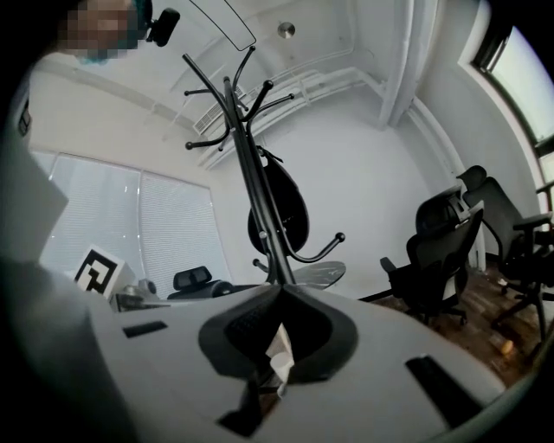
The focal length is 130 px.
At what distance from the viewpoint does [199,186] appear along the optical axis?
6.096 feet

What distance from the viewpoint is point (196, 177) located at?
6.064 feet

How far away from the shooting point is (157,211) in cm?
120.1

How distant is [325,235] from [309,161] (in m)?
1.017

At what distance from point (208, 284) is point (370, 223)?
1791mm

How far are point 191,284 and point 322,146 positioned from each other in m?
2.183

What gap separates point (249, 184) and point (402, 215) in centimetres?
171.3

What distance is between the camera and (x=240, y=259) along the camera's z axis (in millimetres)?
2027

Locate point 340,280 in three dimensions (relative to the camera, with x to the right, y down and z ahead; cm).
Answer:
(74.0, 74.1, 142.9)

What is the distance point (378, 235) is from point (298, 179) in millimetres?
1227

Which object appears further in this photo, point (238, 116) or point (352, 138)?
point (352, 138)

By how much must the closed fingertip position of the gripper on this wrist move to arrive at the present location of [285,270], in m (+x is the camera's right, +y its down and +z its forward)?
(0.016, 0.030, 0.100)

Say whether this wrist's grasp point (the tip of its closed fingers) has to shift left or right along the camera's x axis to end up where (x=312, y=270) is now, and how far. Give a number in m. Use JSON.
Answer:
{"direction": "right", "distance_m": 0.335}

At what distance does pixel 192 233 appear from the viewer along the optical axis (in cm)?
152.8

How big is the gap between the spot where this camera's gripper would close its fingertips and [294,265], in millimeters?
1676

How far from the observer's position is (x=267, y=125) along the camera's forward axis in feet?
5.549

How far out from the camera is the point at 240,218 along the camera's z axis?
2075 mm

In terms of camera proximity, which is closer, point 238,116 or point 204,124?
point 238,116

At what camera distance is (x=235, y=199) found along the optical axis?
2.142 metres

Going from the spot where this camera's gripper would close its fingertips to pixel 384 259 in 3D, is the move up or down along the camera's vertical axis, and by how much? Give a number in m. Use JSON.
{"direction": "down", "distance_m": 0.278}

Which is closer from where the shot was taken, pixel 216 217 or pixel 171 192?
pixel 171 192

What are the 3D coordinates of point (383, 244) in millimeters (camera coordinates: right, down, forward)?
(1166, 275, 1244)

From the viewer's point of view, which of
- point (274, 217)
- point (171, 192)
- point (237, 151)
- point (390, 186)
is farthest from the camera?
point (171, 192)

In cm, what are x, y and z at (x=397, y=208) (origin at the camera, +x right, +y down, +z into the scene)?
(134.0, -12.8, 118.9)

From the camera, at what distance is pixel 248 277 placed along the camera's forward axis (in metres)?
1.951

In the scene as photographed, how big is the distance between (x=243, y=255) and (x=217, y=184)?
4.453ft

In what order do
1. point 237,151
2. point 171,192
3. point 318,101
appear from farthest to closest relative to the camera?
point 318,101 > point 171,192 > point 237,151
